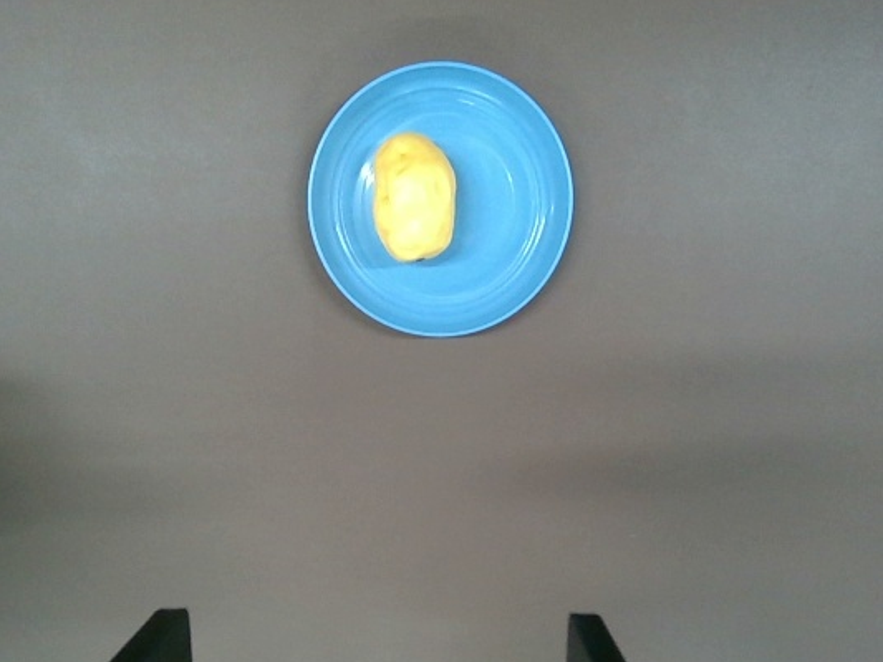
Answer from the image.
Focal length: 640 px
The potato less wide than 3.3 cm? No.
need width of the plate at [501, 143]
I need it in centimetres. Number only. 20.1
Measure the potato for me, longest side. I need it in centimetres. Number only. 9.0
